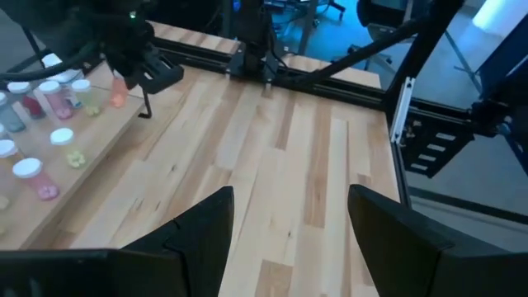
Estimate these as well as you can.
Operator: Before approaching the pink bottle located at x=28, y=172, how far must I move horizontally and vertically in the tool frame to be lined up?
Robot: left 11.6 inches, down 3.0 inches
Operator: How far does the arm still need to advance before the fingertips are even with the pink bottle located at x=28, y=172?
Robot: approx. 7.5 inches
